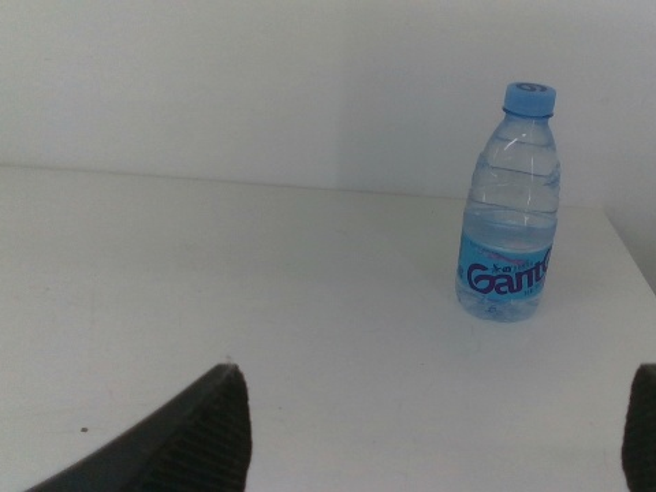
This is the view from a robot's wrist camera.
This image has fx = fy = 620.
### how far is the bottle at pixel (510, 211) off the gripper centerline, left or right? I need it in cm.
Close to 6.2 centimetres right.

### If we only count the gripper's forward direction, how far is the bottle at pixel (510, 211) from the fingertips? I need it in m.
Estimated 0.290 metres.

